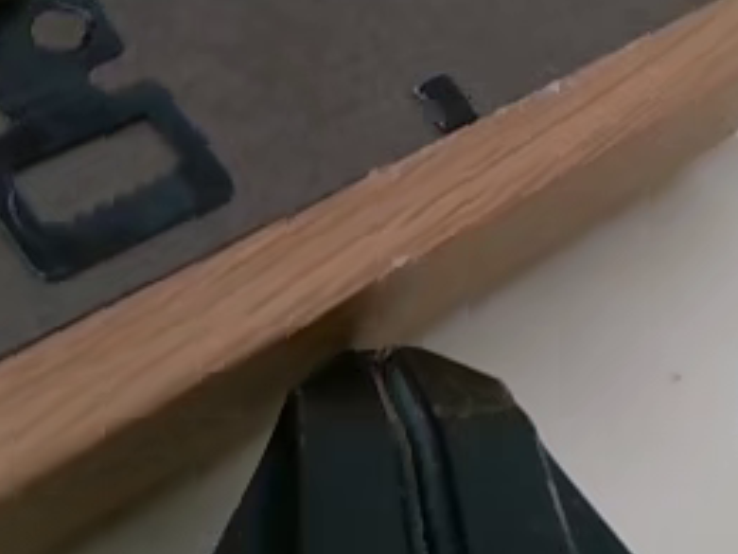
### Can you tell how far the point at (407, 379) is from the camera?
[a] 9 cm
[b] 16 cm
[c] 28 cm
a

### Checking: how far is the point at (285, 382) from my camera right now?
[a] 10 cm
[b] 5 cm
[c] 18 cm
a

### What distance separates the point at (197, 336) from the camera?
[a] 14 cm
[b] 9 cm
b

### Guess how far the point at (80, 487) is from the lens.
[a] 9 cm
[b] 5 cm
a

